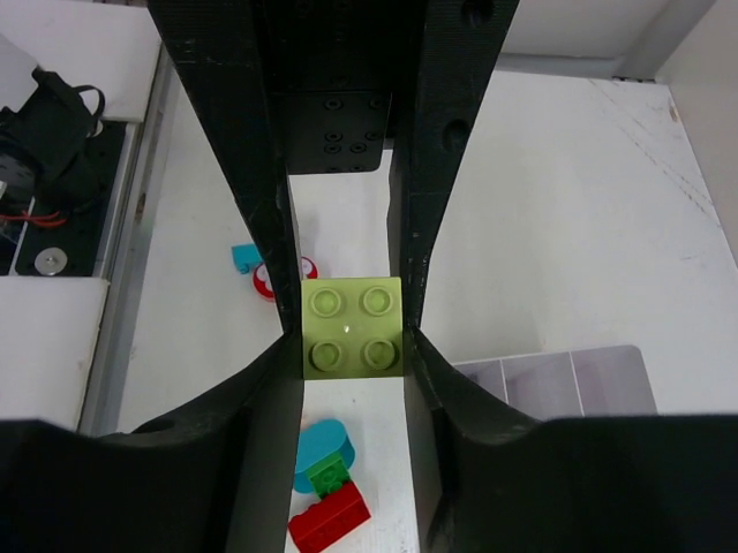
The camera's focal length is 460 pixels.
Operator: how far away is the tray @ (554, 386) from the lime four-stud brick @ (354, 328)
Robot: About 29.8 centimetres
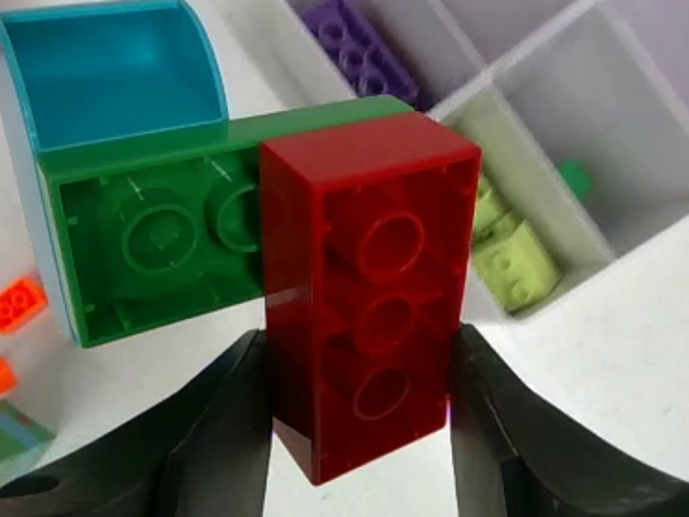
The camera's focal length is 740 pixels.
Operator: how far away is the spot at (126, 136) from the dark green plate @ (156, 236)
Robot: About 1.6 centimetres
